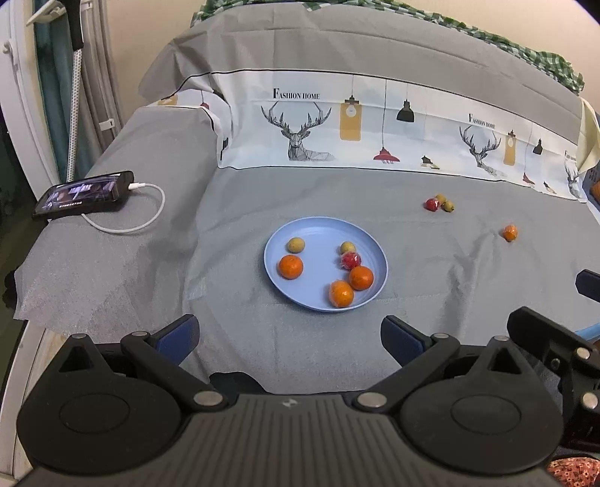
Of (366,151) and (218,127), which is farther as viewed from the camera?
(366,151)

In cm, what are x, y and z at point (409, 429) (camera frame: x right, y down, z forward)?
(2.4, 3.6, 4.5)

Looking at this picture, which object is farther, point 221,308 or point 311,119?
point 311,119

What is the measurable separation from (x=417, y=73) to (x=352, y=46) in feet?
0.670

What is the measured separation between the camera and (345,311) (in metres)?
0.394

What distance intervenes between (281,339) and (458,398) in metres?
0.326

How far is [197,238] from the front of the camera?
47.1cm

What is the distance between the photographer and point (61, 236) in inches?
9.86

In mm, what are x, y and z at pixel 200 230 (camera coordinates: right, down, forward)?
(-166, -36, 490)

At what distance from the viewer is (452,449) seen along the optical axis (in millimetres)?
36

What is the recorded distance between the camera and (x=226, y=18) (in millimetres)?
548

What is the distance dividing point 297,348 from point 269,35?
0.742 meters

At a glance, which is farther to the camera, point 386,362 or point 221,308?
point 221,308

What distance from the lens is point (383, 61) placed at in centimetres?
61.5

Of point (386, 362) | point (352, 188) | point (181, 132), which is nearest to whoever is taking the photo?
point (386, 362)

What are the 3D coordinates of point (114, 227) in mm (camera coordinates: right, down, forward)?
(-206, -27, 277)

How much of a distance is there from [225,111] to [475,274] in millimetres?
685

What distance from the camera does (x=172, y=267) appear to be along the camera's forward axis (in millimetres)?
367

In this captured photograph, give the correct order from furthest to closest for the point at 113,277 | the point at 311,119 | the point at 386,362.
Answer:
the point at 311,119
the point at 386,362
the point at 113,277

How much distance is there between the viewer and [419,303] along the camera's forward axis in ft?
1.323

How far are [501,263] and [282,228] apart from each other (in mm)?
456

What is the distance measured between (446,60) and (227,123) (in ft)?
2.222

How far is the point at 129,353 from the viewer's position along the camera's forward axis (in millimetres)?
76
